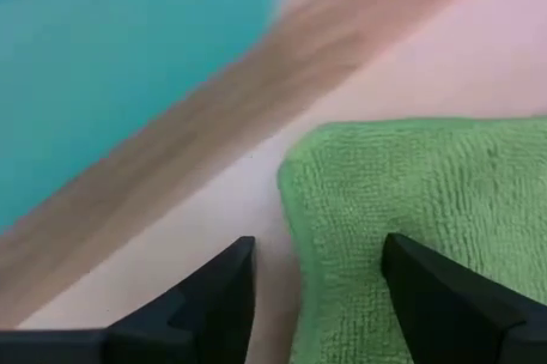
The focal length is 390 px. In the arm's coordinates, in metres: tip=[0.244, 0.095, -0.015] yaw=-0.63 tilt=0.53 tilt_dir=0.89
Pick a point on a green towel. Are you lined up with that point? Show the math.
Green towel: pixel (527, 194)
Spot straight below the gripper: (320, 253)
Offset right in the picture ~ 0.060 m
Offset up in the picture ~ 0.016 m
Picture right, in the arm's axes = (cos(yaw), sin(yaw)) = (cos(-0.63), sin(-0.63)) = (0.808, -0.589)
Picture up, in the arm's axes = (-sin(yaw), cos(yaw)) = (0.589, 0.808)
Move = offset right * picture right + offset up * picture up = 0.060 * (0.808, -0.589) + 0.016 * (0.589, 0.808) = (0.058, -0.022) m
New position = tip + move = (0.244, 0.095) + (0.058, -0.022) = (0.302, 0.073) m
Distance to move = sqrt(0.058**2 + (-0.022)**2) = 0.062 m
Lined up (within 0.02 m)? 0.062 >= 0.02, so no
